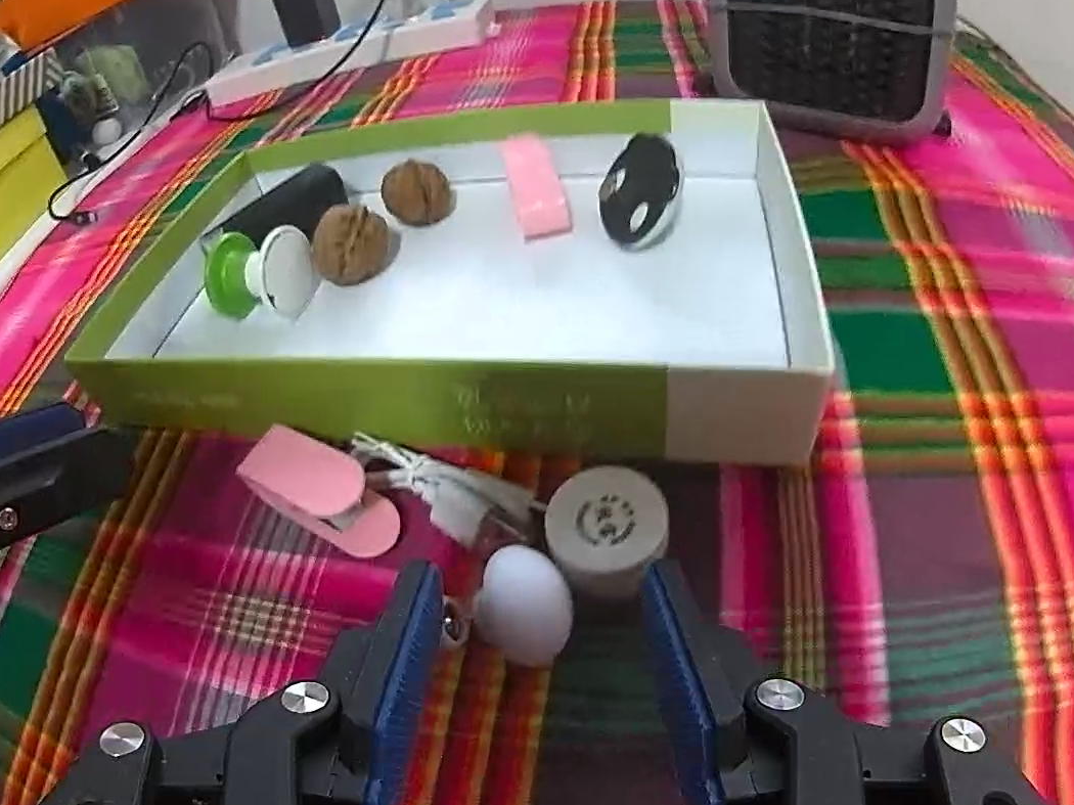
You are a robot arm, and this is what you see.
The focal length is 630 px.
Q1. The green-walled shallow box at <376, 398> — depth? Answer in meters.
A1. 0.157 m

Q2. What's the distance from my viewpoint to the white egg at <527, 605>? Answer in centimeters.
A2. 11.9 cm

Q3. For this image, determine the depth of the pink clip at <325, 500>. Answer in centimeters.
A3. 14.1 cm

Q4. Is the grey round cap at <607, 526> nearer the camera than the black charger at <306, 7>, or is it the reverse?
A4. the grey round cap

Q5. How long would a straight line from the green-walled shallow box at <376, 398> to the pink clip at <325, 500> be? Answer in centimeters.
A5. 3.0 cm

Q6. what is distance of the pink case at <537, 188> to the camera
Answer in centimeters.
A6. 21.4 cm

